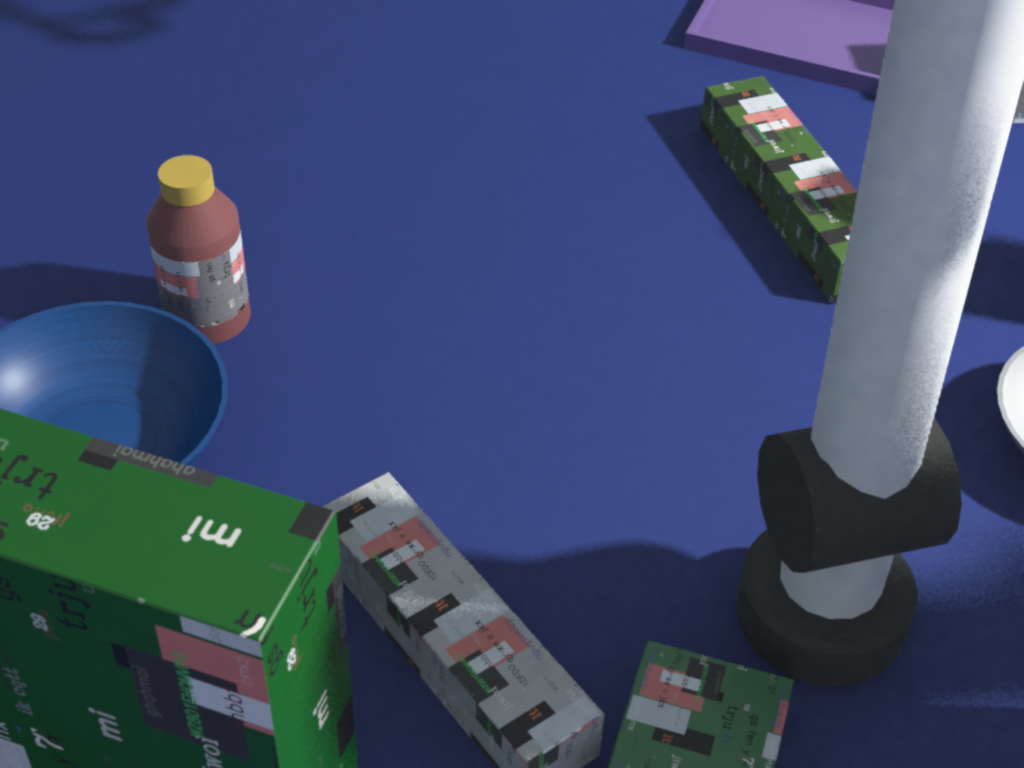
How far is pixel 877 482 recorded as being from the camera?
2.283 ft

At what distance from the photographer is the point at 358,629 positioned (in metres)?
0.80

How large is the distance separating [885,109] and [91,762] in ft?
1.36

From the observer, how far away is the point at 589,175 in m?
1.06

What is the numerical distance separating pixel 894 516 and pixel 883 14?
2.052ft

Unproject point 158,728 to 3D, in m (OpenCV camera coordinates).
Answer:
(-0.137, 0.133, 0.601)

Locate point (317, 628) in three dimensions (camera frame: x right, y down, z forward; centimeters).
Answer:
(-7.4, 9.3, 58.7)

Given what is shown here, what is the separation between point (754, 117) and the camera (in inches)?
41.60

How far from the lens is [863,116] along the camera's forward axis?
112.1cm

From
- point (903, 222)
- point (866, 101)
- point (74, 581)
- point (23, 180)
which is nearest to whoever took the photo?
point (74, 581)

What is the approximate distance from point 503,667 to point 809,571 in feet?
0.49

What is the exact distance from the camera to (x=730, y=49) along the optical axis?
1.16m

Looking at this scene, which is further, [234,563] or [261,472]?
[261,472]

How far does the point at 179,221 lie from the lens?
0.88 metres

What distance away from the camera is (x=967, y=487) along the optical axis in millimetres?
875

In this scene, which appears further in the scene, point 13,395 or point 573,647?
point 13,395

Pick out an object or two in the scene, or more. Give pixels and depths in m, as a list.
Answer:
- tray (798, 37): 1.185 m
- box (461, 634): 0.751 m

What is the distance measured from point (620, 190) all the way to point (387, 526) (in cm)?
35.7
